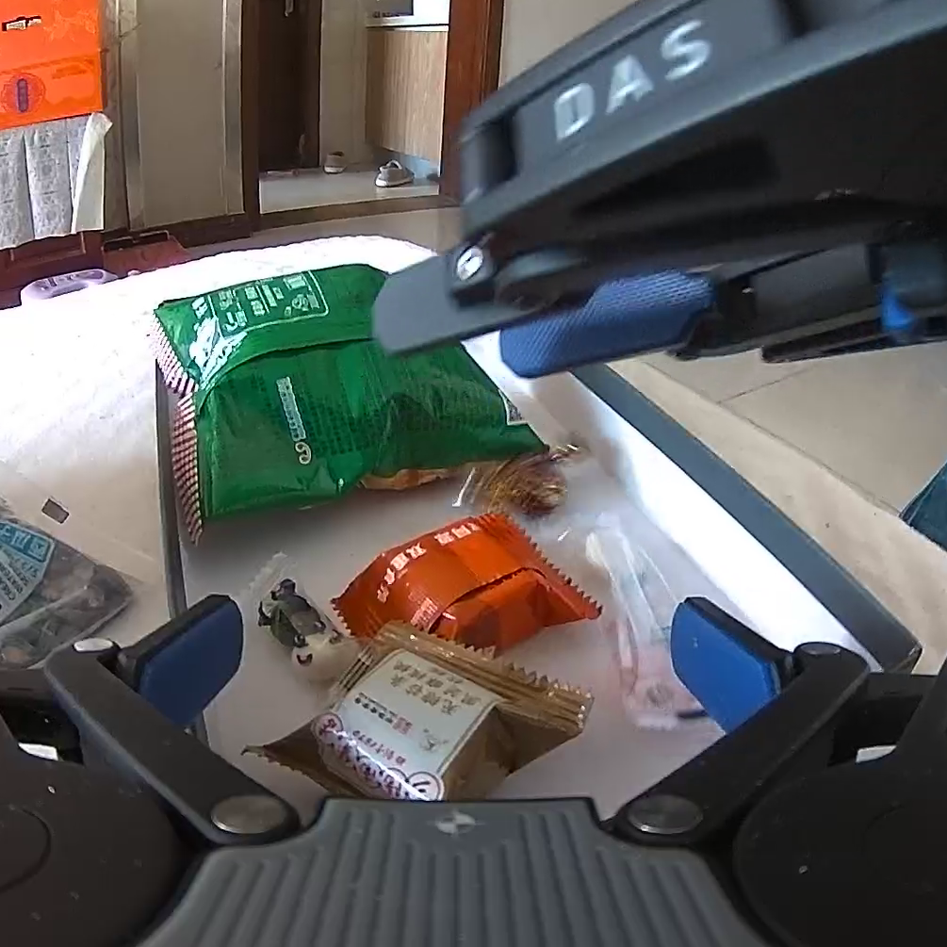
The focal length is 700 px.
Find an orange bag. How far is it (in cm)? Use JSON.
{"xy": [23, 46], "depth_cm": 125.0}
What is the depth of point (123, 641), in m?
0.182
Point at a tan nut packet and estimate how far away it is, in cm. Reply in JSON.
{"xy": [425, 719], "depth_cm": 14.1}
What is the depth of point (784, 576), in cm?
19.3
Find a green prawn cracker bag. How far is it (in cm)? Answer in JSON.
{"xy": [295, 408], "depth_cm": 22.1}
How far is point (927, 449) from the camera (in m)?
1.263
